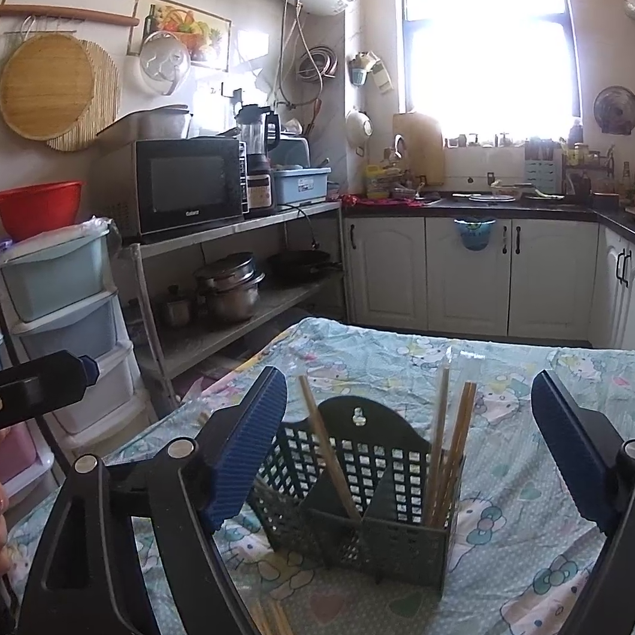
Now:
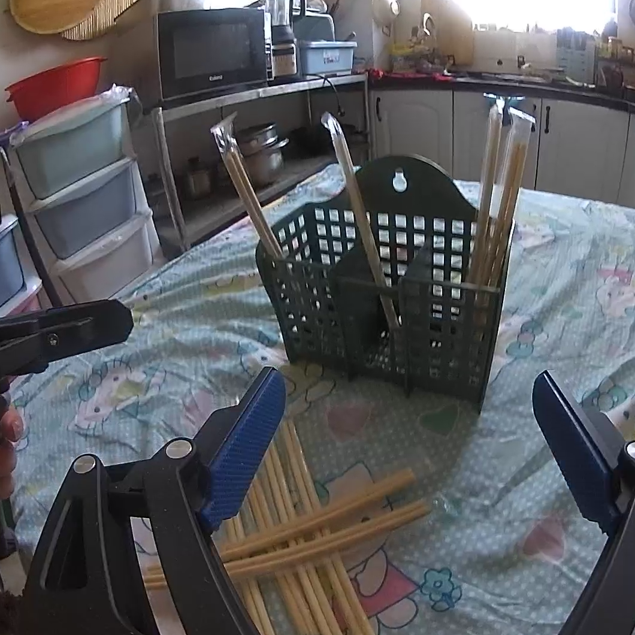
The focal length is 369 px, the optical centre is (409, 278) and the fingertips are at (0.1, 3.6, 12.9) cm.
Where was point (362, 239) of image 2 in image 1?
[329, 467]
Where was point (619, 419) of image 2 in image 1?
[566, 595]
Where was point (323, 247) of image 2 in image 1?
[296, 458]
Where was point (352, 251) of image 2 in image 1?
[321, 479]
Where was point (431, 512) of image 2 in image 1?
out of view
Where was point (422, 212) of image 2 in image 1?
[381, 444]
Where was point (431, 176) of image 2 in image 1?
[387, 415]
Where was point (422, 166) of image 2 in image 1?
[378, 407]
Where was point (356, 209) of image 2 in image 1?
[321, 441]
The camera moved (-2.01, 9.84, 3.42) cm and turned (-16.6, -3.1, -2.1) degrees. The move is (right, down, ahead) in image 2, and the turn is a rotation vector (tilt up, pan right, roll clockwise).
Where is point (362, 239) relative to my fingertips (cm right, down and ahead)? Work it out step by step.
Same point in image 1: (329, 467)
Lens distortion: too large to triangulate
Estimated depth: about 27.4 cm
Right of the camera = (x - centre x) * depth / focal length = (362 - 409) * 27.4 / 369 = -3.5 cm
Down from the camera = (y - centre y) * depth / focal length = (239 - 278) * 27.4 / 369 = -2.9 cm
Offset = (right, down, depth) - fingertips = (-3.5, -2.9, 27.4) - (0.1, 3.6, 12.9) = (-3.6, -6.5, 14.5) cm
Is that point where the fingertips would close? no
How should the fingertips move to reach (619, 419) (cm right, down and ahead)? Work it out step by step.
Same point in image 1: (566, 595)
Lens distortion: too large to triangulate
Estimated depth: about 23.0 cm
Right of the camera: about 15.8 cm
Down from the camera: about 10.5 cm
Offset = (right, down, depth) - fingertips = (15.8, 10.5, 23.0) - (0.1, 3.6, 12.9) = (15.7, 6.9, 10.1) cm
Is that point where the fingertips would close? no
